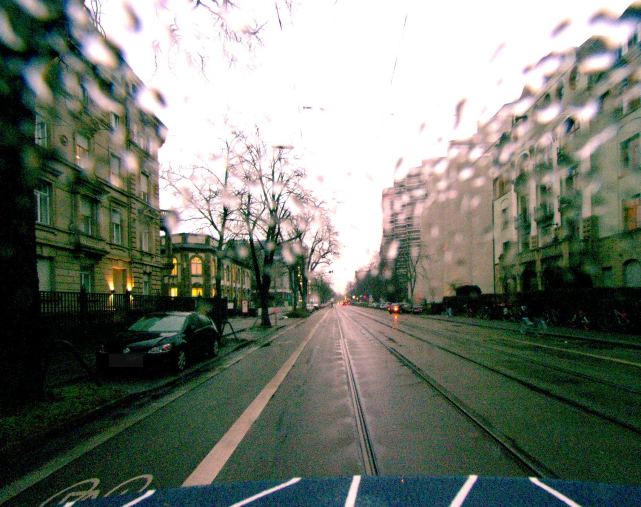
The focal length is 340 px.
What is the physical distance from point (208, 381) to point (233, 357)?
138 inches

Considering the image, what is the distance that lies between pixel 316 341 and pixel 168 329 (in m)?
5.90

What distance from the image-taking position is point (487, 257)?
4152cm

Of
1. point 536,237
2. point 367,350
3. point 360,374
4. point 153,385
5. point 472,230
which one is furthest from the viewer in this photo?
point 472,230

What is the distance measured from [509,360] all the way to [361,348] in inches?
189

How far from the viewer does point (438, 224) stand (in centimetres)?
6469

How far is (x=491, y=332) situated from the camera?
1569 cm

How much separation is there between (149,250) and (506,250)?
32.9 metres

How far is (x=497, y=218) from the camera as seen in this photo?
35.8m

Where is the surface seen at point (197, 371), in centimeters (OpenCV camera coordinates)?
(-321, 316, 914)

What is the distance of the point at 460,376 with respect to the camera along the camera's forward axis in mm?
6845

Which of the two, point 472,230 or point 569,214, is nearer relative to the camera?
point 569,214

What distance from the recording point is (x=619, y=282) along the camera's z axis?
19104mm

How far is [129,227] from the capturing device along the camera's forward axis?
2662cm

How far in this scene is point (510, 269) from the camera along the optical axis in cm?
2853

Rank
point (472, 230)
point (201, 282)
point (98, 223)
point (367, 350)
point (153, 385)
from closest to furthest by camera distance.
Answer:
point (153, 385) → point (367, 350) → point (98, 223) → point (201, 282) → point (472, 230)

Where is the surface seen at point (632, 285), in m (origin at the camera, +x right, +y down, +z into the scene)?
(18.50, 1.77, 18.32)

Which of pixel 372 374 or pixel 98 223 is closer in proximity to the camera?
pixel 372 374

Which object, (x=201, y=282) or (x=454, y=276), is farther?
(x=454, y=276)

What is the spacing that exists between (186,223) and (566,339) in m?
15.4

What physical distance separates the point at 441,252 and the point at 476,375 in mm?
60355

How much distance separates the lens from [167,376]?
8.47m

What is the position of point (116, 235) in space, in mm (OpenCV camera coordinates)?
(-13857, -978, 25958)
